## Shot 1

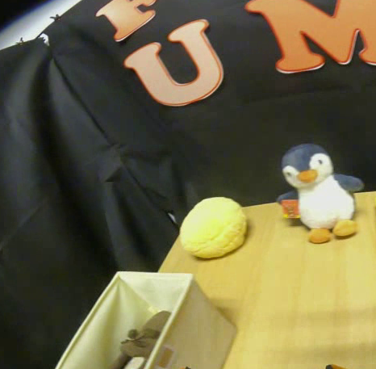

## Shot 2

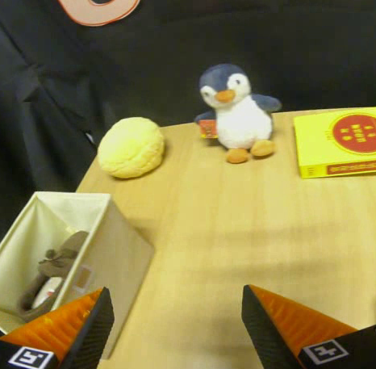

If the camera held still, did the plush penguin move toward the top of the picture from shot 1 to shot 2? yes
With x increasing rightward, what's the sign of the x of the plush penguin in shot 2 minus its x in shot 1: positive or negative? negative
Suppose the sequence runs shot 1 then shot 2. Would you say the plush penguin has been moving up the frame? yes
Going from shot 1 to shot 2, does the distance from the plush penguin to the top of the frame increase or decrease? decrease
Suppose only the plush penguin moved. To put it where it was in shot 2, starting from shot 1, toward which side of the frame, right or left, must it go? left
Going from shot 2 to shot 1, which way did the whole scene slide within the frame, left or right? right
